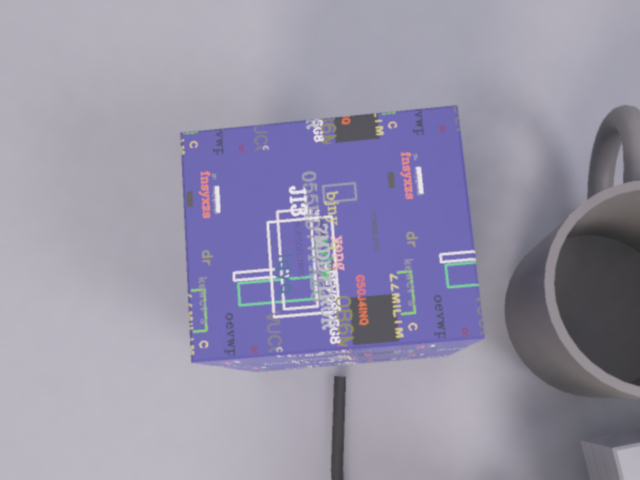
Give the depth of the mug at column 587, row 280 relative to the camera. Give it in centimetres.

32.8 centimeters.

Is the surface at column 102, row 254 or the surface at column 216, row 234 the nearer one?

The surface at column 216, row 234 sits closer.

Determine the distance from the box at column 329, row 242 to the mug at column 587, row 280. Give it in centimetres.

15.2 centimeters

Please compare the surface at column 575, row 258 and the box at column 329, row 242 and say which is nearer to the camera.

The box at column 329, row 242 is nearer.

